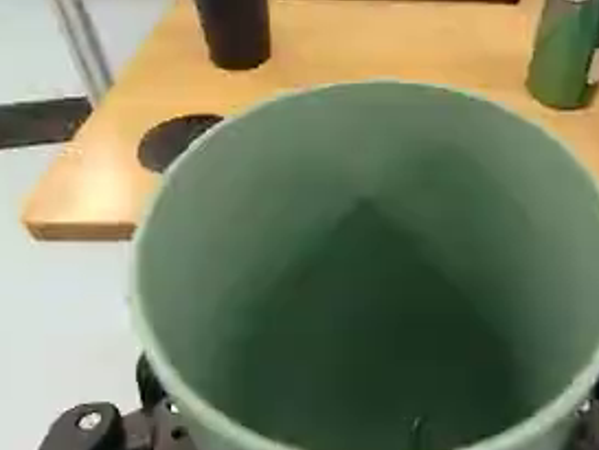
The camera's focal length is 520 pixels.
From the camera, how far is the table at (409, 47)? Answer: approx. 23.8 in
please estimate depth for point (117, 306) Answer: approx. 49.8 in
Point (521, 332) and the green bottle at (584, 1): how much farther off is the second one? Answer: approx. 11.1 in
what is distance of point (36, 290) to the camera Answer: approx. 52.0 in
